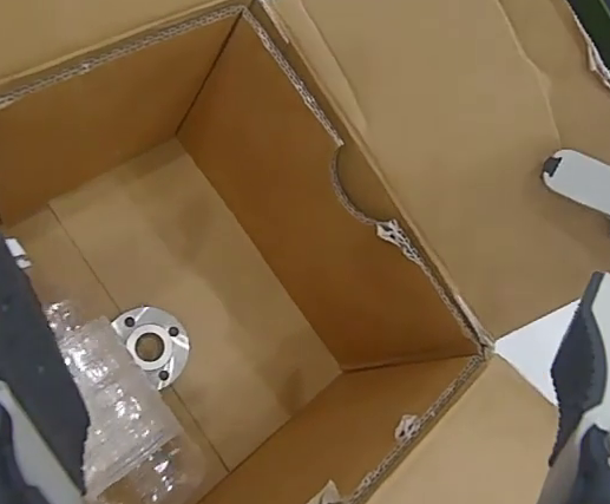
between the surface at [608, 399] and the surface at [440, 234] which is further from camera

The surface at [440, 234] is the farther one.

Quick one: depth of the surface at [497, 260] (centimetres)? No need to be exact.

Estimated at 31 cm.

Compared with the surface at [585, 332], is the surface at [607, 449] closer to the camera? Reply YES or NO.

YES

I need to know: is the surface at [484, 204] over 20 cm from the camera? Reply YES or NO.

YES

